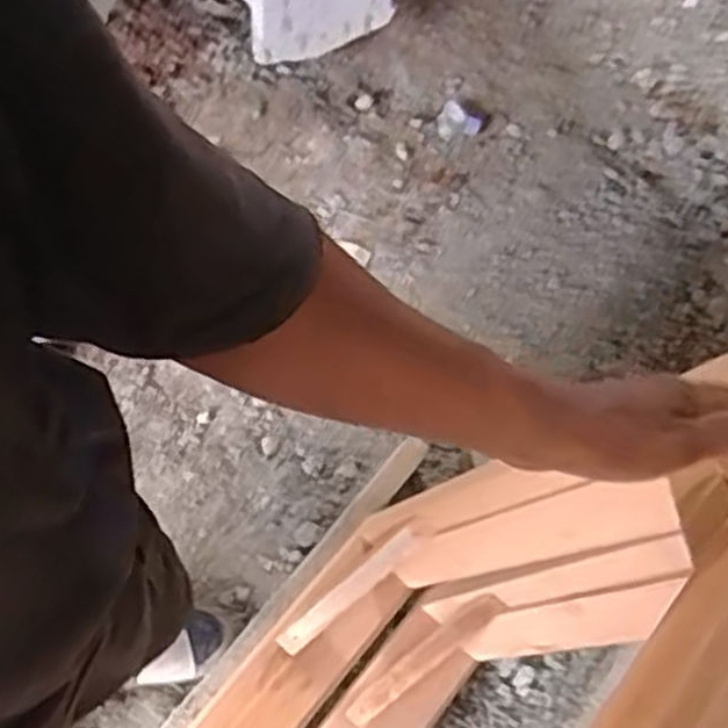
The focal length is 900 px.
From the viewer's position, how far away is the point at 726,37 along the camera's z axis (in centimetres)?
201.2

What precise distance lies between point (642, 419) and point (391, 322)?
0.136 metres

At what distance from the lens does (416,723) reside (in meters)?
1.129

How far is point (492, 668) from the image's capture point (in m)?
1.285

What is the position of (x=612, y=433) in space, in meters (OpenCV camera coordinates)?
(0.117, 0.035, 0.453)

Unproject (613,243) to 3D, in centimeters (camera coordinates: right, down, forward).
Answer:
(42.6, -20.5, 166.8)

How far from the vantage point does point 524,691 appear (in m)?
1.257

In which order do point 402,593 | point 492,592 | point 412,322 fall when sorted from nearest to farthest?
point 412,322
point 492,592
point 402,593

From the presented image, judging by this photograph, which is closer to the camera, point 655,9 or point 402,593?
point 402,593

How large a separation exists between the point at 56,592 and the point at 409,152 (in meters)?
1.467

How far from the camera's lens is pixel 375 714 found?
1140 millimetres

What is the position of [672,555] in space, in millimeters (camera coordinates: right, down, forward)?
(275, 175, 846)

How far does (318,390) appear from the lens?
43.3 centimetres

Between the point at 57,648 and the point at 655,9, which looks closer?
the point at 57,648

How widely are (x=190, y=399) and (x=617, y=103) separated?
40.85 inches

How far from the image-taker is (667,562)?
855 millimetres

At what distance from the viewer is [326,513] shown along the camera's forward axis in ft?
4.418

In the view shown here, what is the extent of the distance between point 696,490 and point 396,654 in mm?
706

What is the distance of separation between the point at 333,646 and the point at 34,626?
91.8 cm

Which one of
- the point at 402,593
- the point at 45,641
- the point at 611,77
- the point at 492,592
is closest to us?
the point at 45,641

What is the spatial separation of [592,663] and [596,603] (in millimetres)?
357

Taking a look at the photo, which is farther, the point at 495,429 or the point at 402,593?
the point at 402,593

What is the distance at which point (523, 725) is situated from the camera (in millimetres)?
1221
